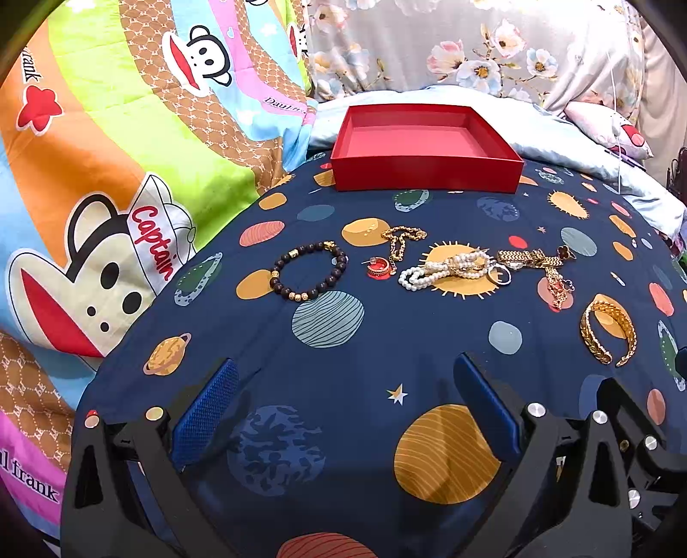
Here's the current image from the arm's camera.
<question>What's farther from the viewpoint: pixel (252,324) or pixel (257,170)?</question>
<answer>Pixel (257,170).</answer>
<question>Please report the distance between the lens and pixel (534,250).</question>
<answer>7.5 inches.</answer>
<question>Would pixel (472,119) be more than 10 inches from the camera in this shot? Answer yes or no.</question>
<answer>Yes.</answer>
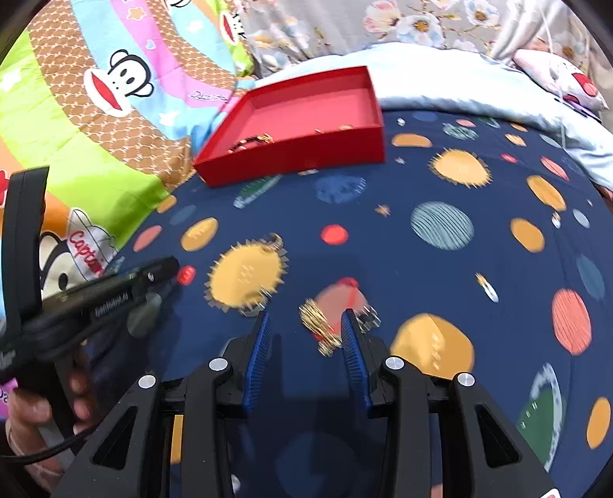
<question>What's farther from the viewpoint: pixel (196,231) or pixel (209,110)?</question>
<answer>Pixel (209,110).</answer>
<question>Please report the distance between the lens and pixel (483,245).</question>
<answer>5.7 inches.</answer>
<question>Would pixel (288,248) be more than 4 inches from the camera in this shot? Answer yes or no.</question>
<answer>Yes.</answer>
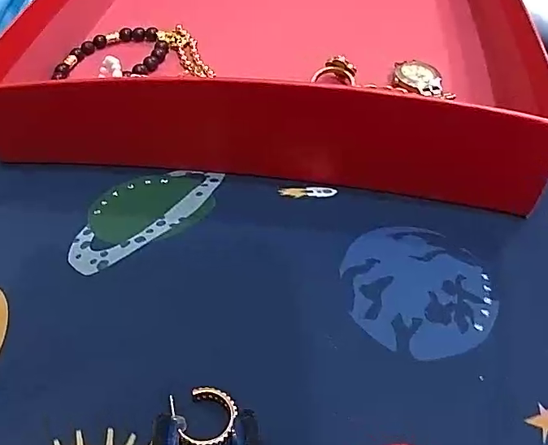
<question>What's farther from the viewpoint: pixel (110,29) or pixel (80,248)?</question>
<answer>Pixel (110,29).</answer>
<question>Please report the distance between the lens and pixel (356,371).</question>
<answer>5.3 inches.</answer>
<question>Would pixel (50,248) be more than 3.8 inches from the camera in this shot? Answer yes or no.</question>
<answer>Yes.</answer>
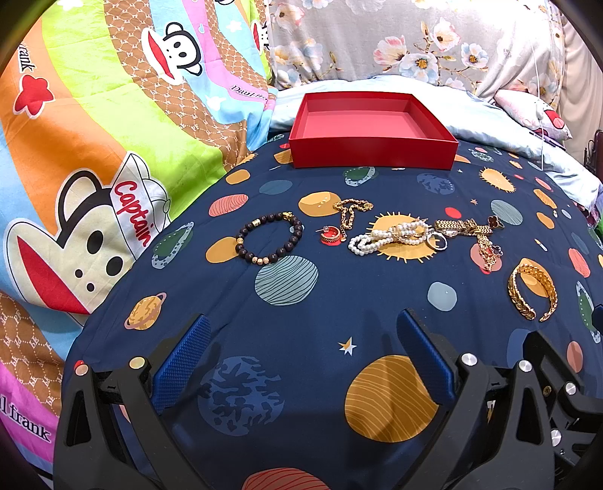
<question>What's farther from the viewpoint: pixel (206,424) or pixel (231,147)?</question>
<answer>Pixel (231,147).</answer>
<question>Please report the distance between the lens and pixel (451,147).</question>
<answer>9.9 inches.</answer>
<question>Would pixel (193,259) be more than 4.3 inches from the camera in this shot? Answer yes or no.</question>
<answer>Yes.</answer>
